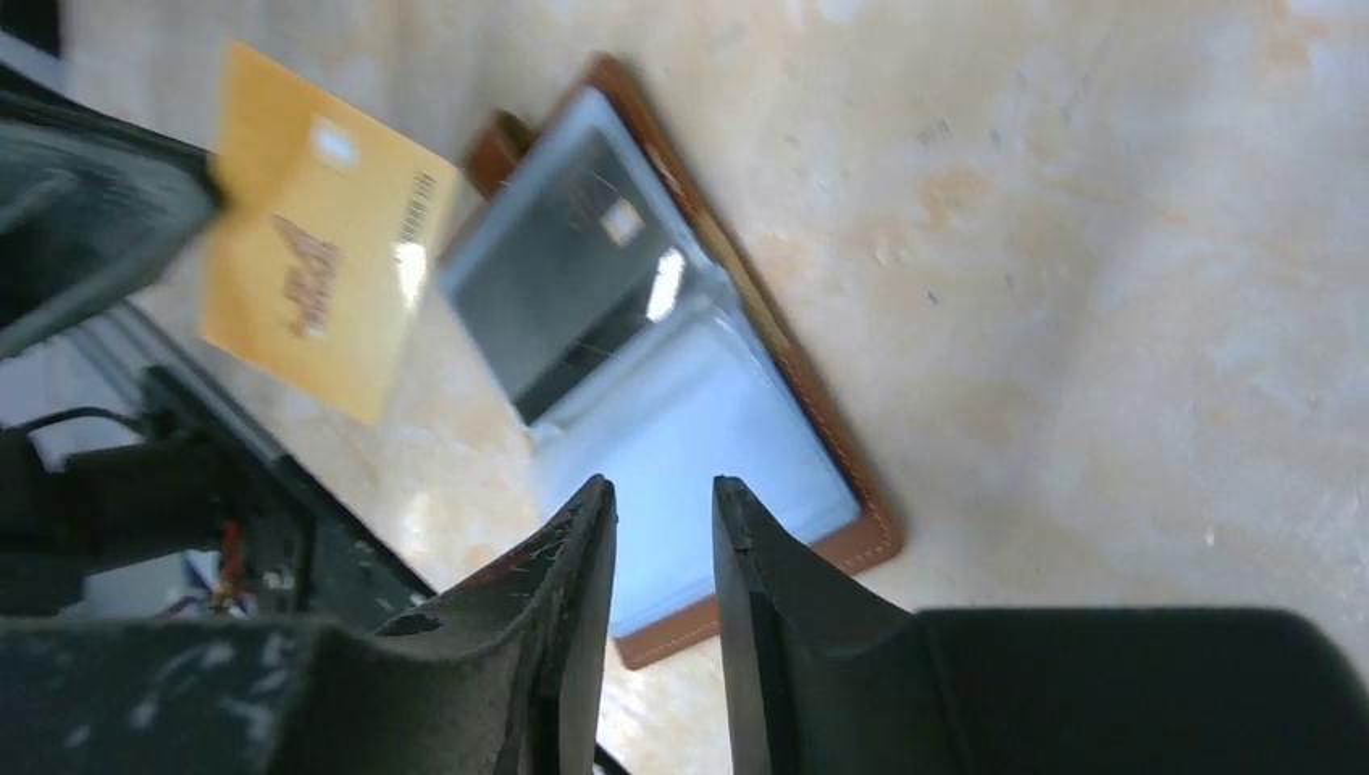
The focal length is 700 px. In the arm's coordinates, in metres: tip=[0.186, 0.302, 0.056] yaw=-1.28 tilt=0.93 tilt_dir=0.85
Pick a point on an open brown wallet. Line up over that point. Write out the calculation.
Open brown wallet: pixel (711, 420)
Going straight down, the gripper lands at: (759, 456)
Error right in the picture: about -0.015 m
Error up in the picture: about 0.008 m
Picture right, in the arm's axes = (cos(yaw), sin(yaw)) = (cos(-1.28), sin(-1.28)) = (0.287, -0.958)
Picture up, in the arm's axes = (-sin(yaw), cos(yaw)) = (0.958, 0.287)
Move = error right * picture right + error up * picture up = -0.015 * (0.287, -0.958) + 0.008 * (0.958, 0.287) = (0.003, 0.017) m
Goal = tip + move = (0.186, 0.302) + (0.003, 0.017) = (0.189, 0.319) m
Distance to move = sqrt(0.003^2 + 0.017^2) = 0.017 m
Already lined up (within 0.02 m)? 0.017 < 0.02, so yes
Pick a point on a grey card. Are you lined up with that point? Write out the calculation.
Grey card: pixel (565, 275)
Going straight down, the gripper lands at: (759, 456)
Error right in the picture: about -0.064 m
Error up in the picture: about 0.047 m
Picture right, in the arm's axes = (cos(yaw), sin(yaw)) = (cos(-1.28), sin(-1.28)) = (0.287, -0.958)
Picture up, in the arm's axes = (-sin(yaw), cos(yaw)) = (0.958, 0.287)
Move = error right * picture right + error up * picture up = -0.064 * (0.287, -0.958) + 0.047 * (0.958, 0.287) = (0.027, 0.075) m
Goal = tip + move = (0.186, 0.302) + (0.027, 0.075) = (0.213, 0.377) m
Distance to move = sqrt(0.027^2 + 0.075^2) = 0.080 m
Lined up (within 0.02 m)? 0.080 >= 0.02, so no
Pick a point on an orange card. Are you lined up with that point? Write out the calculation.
Orange card: pixel (315, 226)
Going straight down, the gripper lands at: (759, 456)
Error right in the picture: about -0.081 m
Error up in the picture: about 0.057 m
Picture right, in the arm's axes = (cos(yaw), sin(yaw)) = (cos(-1.28), sin(-1.28)) = (0.287, -0.958)
Picture up, in the arm's axes = (-sin(yaw), cos(yaw)) = (0.958, 0.287)
Move = error right * picture right + error up * picture up = -0.081 * (0.287, -0.958) + 0.057 * (0.958, 0.287) = (0.031, 0.094) m
Goal = tip + move = (0.186, 0.302) + (0.031, 0.094) = (0.217, 0.396) m
Distance to move = sqrt(0.031^2 + 0.094^2) = 0.099 m
Lined up (within 0.02 m)? 0.099 >= 0.02, so no
